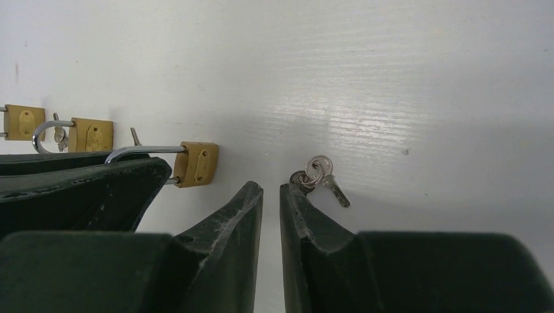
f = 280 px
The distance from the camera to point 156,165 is 15.5 cm.
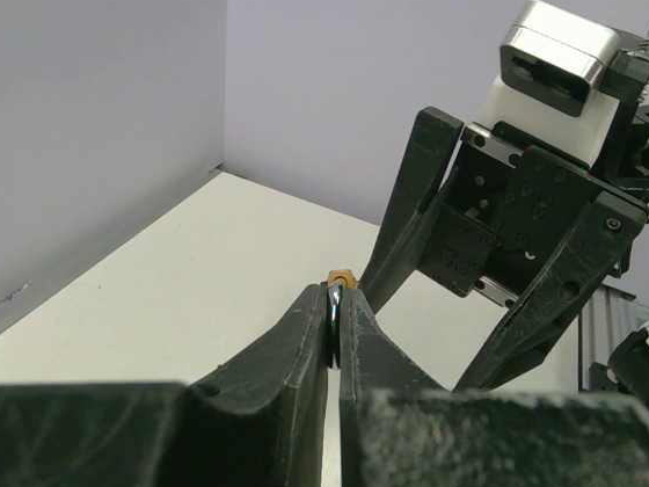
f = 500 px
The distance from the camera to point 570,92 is 19.9 cm.
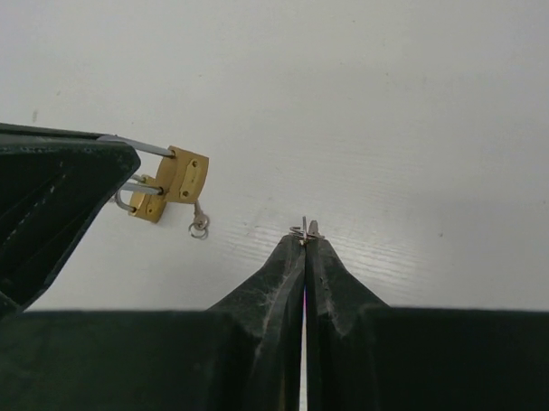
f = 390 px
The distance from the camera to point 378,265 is 29.6 cm.
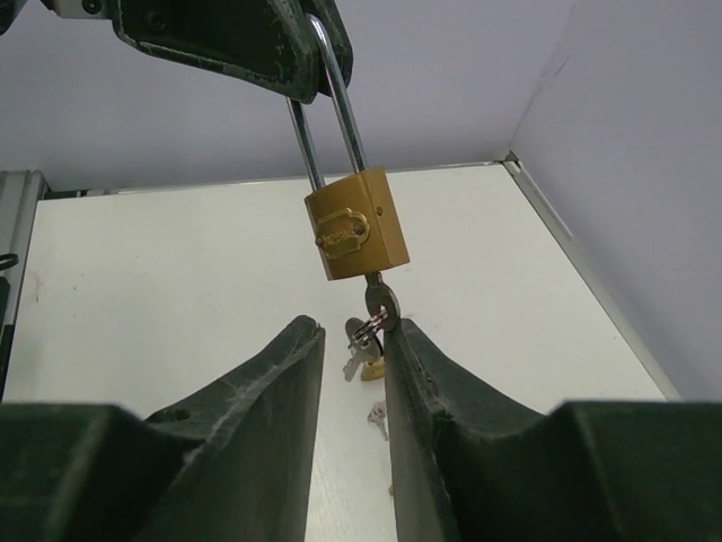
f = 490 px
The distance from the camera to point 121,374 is 49.7 cm.
